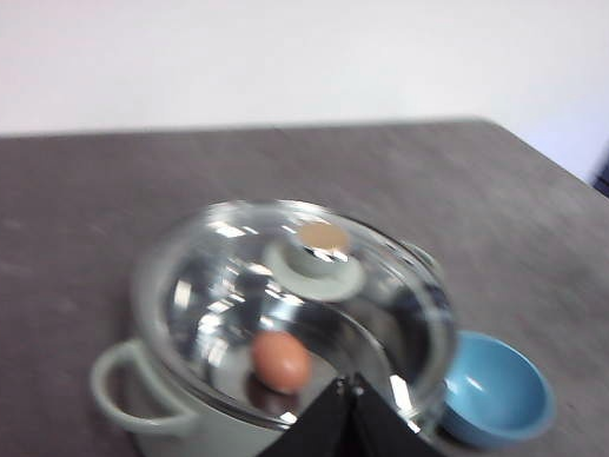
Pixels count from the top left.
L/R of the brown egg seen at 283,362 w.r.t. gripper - Left
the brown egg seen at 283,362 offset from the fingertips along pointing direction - 11 in
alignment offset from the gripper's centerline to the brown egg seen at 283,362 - 2 in to the left and 6 in down
